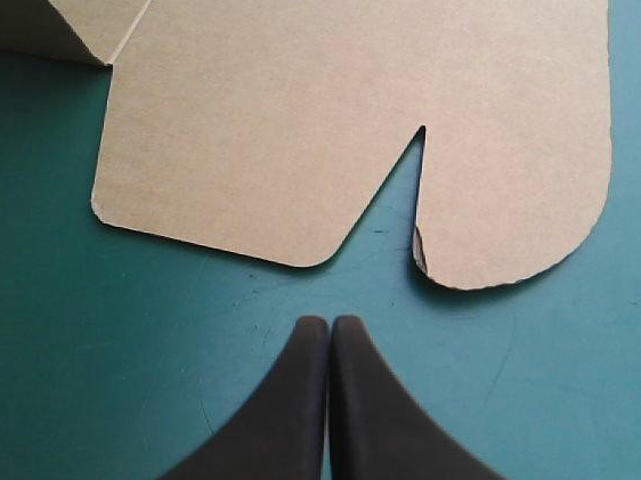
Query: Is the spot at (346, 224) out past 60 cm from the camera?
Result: no
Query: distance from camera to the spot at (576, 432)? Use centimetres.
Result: 23.4 cm
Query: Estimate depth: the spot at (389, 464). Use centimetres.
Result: 7.0 cm
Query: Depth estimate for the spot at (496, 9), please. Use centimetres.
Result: 34.2 cm
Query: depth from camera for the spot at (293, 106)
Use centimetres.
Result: 29.9 cm
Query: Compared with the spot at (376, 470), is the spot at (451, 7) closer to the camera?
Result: no
